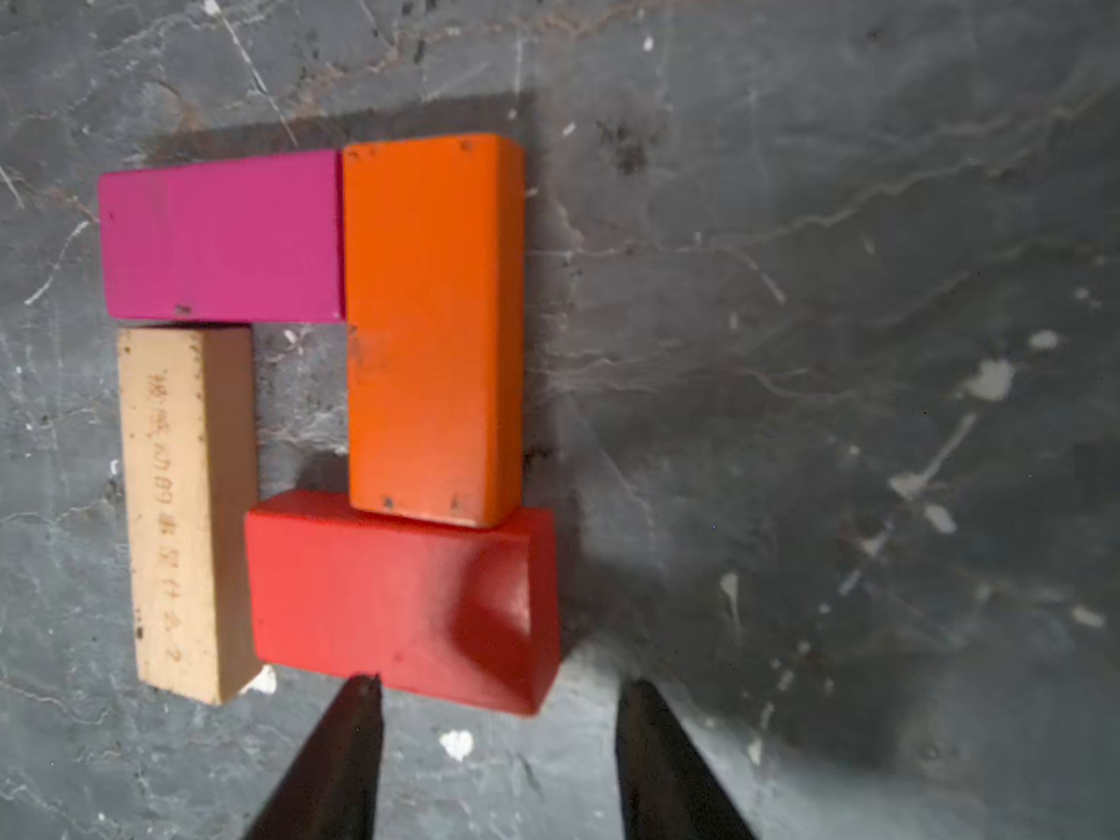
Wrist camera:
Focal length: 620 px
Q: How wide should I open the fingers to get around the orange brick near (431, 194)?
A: 0.030 m
